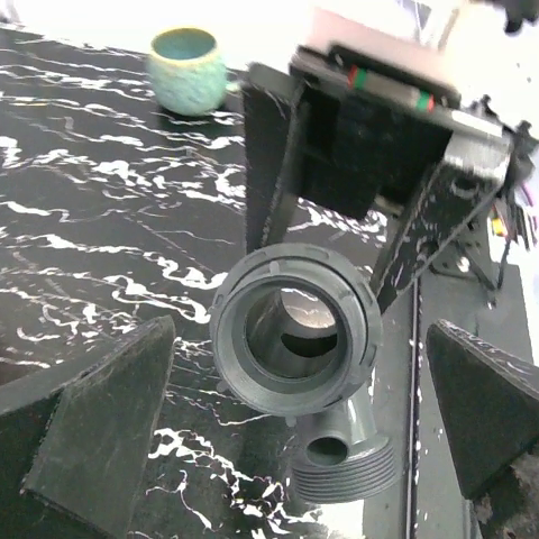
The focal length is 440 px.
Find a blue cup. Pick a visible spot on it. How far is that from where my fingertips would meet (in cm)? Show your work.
Where the fingertips would meet: pixel (299, 330), depth ≈ 14.9 cm
Blue cup: pixel (186, 67), depth ≈ 54.5 cm
Forward = object depth - fingertip depth = 54.5 - 14.9 = 39.6 cm
Right of the fingertips ≈ -14.6 cm
Down from the fingertips ≈ -27.7 cm
Total distance = sqrt(forward^2 + right^2 + down^2) = sqrt(39.6^2 + (-14.6)^2 + (-27.7)^2) = 50.5 cm
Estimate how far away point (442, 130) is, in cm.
14.8
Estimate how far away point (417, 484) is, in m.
0.368
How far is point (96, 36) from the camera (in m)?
0.710
